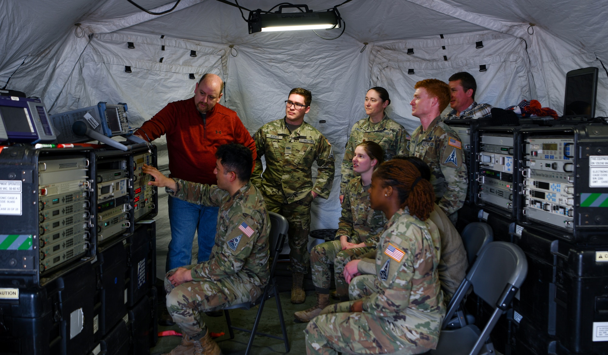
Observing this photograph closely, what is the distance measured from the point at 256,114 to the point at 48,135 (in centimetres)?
284

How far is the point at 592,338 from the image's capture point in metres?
2.09

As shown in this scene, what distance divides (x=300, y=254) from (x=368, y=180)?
4.10 feet

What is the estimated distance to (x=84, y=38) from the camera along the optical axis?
3.68 meters

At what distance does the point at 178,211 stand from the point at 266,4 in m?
2.05

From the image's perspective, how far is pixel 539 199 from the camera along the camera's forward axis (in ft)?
7.99

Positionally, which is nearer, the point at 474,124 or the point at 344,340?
the point at 344,340

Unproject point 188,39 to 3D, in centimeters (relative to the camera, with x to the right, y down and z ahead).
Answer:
(-116, -138, 435)

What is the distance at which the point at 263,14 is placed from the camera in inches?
153

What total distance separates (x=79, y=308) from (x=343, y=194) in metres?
2.14

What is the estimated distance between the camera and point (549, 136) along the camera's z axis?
234cm

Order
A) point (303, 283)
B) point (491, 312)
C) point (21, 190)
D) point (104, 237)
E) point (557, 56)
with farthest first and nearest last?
point (303, 283)
point (557, 56)
point (491, 312)
point (104, 237)
point (21, 190)

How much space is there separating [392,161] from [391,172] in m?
0.09

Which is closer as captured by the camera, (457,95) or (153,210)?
(153,210)

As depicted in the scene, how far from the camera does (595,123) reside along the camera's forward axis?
7.39 ft

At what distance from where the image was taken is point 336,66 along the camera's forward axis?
186 inches

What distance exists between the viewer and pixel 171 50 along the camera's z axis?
4.25 metres

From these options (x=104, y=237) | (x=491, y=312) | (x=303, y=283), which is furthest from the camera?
(x=303, y=283)

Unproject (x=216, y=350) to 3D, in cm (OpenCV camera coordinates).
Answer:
(-56, 111, 279)

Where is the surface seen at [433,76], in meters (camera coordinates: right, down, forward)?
(1.31, -1.03, 4.43)

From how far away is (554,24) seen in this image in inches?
130

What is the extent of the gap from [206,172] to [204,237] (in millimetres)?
557
